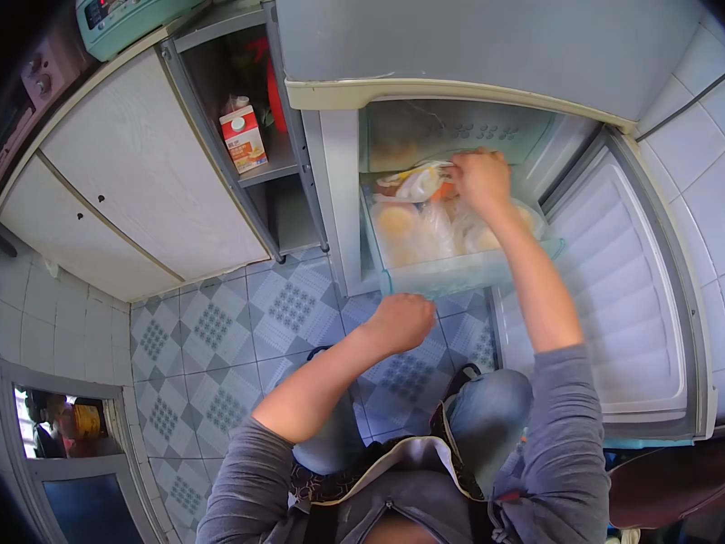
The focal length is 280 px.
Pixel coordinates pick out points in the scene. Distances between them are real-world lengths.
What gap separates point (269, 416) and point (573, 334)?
1.278 feet

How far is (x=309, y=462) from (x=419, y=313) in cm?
29.6

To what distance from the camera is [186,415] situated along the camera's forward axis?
27.56 inches

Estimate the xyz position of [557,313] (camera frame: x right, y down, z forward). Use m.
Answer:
(0.231, 0.046, 0.269)

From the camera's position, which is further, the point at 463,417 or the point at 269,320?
the point at 269,320

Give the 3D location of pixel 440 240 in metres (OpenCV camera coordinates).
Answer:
(0.134, -0.055, 0.469)

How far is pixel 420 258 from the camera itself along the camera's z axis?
48.2 cm

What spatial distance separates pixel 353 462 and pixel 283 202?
2.654ft

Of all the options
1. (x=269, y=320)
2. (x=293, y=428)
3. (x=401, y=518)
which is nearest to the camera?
(x=401, y=518)

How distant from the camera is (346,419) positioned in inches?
15.83

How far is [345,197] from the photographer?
1.425ft

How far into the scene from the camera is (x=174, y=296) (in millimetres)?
861

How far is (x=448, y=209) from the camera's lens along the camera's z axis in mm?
497

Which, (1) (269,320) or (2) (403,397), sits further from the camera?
(1) (269,320)

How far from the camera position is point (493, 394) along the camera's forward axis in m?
0.371

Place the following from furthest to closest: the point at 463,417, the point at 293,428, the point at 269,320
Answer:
the point at 269,320, the point at 463,417, the point at 293,428

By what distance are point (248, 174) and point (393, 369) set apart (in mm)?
657

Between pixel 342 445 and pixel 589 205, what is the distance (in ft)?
1.931

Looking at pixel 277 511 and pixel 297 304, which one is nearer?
pixel 277 511

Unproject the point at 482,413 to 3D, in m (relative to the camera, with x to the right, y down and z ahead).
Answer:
(0.190, 0.225, 0.372)

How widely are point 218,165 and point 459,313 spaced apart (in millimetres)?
782

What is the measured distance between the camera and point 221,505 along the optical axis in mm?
176

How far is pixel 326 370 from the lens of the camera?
32.0 centimetres
